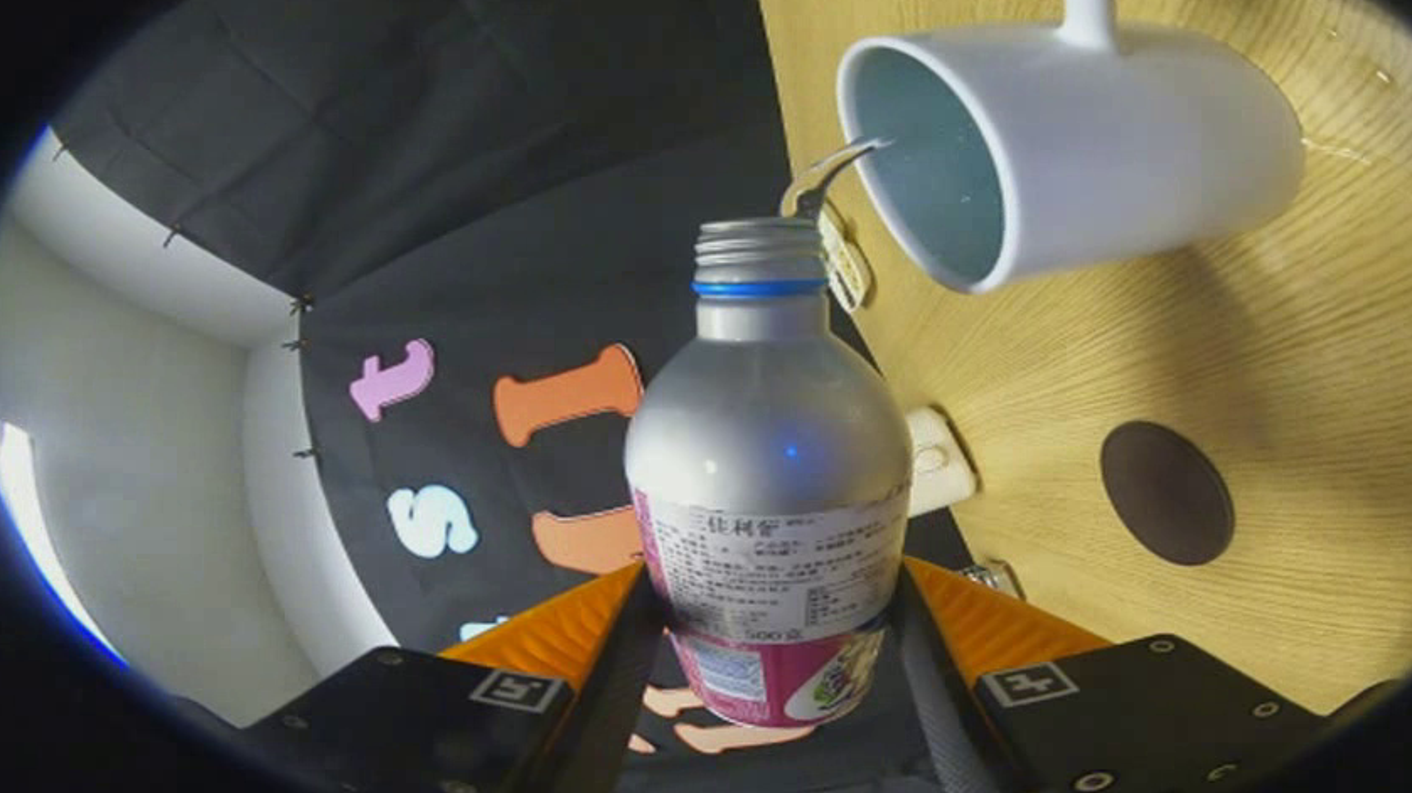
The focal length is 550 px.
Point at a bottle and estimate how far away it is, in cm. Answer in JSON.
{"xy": [769, 455], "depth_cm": 9.5}
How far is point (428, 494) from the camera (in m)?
0.808
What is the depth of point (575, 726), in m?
0.068
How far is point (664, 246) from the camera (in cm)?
78.7
